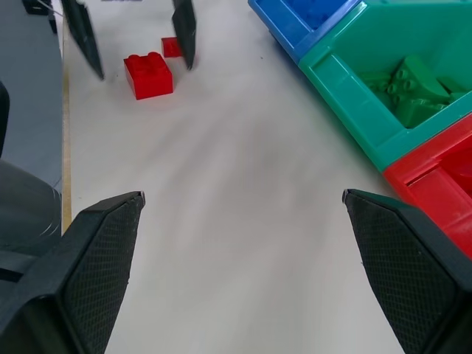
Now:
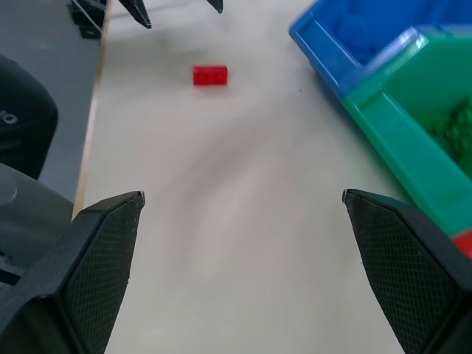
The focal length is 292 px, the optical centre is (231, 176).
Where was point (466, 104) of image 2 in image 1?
[402, 63]
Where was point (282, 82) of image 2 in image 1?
[245, 50]
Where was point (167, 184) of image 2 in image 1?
[146, 144]
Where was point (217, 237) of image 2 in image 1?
[196, 185]
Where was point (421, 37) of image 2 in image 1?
[361, 3]
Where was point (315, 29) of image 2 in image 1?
[272, 0]
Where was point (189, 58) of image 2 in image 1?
[154, 29]
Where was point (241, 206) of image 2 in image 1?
[215, 159]
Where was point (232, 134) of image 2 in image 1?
[202, 98]
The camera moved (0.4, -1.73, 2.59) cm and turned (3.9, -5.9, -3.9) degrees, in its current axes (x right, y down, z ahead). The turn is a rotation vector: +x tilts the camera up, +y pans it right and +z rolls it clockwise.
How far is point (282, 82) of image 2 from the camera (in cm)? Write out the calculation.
Same point in image 1: (245, 50)
Lens distortion: small
With the camera's turn undone = (245, 50) rotated by (-3.9, 5.9, 3.9) degrees = (282, 74)
Parallax in y = 74 − 82 = -8 px, too small to triangulate
Estimated depth ≈ 28.5 cm
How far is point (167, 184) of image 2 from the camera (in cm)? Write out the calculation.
Same point in image 1: (146, 144)
Lens distortion: small
With the camera's turn undone = (146, 144) rotated by (-3.9, 5.9, 3.9) degrees = (180, 160)
Parallax in y = 160 − 184 = -24 px
Pixels from centre = 160 − 176 = -16 px
Depth = (focal length × move down − pixels from centre × move ahead) / parallax = (292 × (-1.73) − (-16) × 2.59) / (-24) = (-505.16 − (-41.44)) / (-24) = -463.72 / (-24) = 19.3 cm
